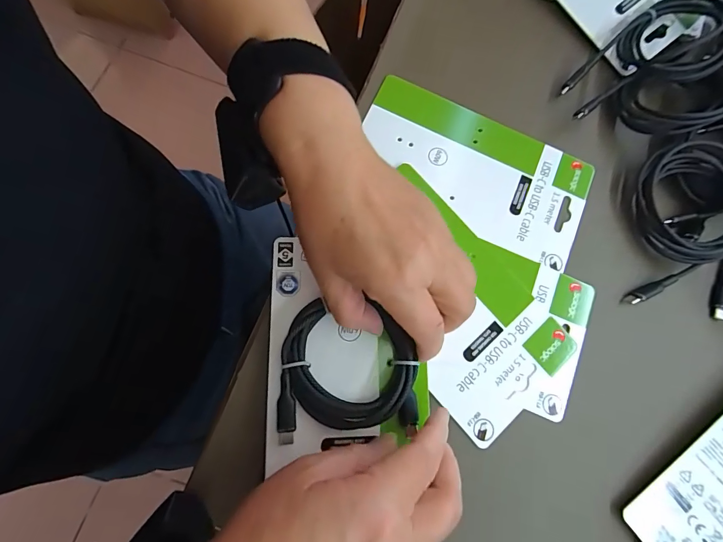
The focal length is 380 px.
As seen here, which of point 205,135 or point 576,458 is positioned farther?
point 205,135

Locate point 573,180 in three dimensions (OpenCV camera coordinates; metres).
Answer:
(0.164, -0.070, 0.290)

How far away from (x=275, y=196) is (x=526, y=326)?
0.191 meters

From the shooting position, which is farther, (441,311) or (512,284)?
(512,284)

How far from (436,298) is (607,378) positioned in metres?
0.165

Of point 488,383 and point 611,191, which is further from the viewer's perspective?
point 611,191

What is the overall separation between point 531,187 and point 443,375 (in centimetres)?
15.8

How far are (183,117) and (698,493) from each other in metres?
1.337

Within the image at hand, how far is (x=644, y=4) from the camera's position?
0.319 meters

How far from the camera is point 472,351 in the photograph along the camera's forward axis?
0.254 metres

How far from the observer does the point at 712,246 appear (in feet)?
0.872

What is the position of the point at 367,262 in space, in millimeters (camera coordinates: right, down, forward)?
(3, -4, 183)

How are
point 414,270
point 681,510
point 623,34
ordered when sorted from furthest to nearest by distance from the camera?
point 623,34 > point 681,510 > point 414,270

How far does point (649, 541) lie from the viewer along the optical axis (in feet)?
0.754

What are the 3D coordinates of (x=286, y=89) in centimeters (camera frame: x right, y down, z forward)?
(-3.7, -8.9, 18.4)

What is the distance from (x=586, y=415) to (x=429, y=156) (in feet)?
0.713

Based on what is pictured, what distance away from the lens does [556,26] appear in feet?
1.077

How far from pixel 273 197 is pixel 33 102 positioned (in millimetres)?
161

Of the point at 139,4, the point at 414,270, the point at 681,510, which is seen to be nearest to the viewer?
the point at 414,270

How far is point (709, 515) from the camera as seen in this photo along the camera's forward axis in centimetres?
23.2

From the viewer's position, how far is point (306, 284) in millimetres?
248

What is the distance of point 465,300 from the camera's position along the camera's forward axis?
0.674ft

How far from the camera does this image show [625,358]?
0.271 metres
